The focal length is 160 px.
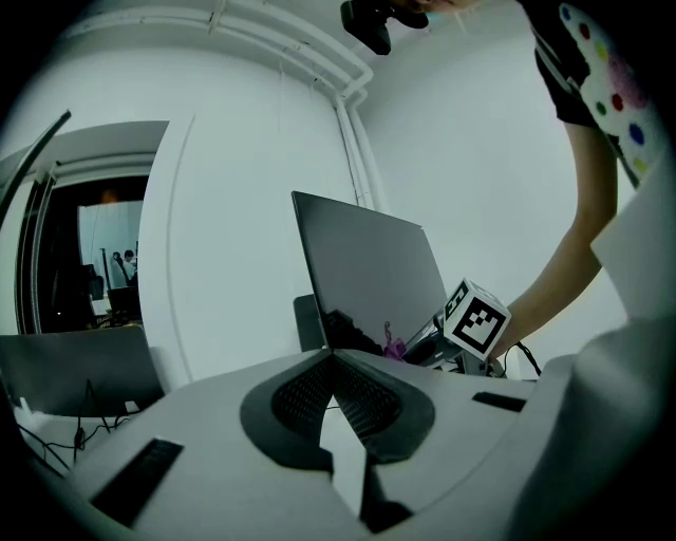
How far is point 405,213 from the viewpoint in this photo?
44.43 inches

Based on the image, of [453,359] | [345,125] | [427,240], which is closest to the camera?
[453,359]

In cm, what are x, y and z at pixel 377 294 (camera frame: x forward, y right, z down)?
(32.2, 8.6, 5.0)

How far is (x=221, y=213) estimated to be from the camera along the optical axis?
0.497m

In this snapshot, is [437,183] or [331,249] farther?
[437,183]

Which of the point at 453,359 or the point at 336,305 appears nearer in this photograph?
the point at 453,359

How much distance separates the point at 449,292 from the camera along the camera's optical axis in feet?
3.187

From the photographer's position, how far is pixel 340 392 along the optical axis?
9.5 centimetres

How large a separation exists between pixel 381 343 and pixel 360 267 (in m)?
0.154

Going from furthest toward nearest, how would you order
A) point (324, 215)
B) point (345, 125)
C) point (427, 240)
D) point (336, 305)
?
point (345, 125)
point (427, 240)
point (324, 215)
point (336, 305)

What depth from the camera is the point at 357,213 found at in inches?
14.73

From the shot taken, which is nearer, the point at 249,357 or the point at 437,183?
the point at 249,357

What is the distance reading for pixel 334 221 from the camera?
0.314m

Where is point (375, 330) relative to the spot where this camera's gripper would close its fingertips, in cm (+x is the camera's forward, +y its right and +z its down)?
(17.2, 6.5, 5.9)

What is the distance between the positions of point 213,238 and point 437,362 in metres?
0.683

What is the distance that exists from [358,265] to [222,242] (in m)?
0.491

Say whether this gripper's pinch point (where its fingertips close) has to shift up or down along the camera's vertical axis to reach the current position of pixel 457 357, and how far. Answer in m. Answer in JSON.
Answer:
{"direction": "down", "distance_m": 0.060}

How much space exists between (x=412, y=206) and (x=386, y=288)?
39.87 inches

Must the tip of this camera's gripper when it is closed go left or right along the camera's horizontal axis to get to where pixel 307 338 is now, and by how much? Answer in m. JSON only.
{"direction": "left", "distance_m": 0.106}

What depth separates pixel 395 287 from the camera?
37.0 cm

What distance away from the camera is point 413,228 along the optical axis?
586mm

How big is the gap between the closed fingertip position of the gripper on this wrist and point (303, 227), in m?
0.209

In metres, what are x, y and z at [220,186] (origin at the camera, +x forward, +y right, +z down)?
(0.498, -0.453, -0.328)

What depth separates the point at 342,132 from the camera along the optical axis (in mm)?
1110

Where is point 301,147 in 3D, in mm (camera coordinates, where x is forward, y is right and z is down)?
(802, -208, -736)

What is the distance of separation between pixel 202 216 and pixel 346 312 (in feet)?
1.936

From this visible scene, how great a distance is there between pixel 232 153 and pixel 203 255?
47.1cm
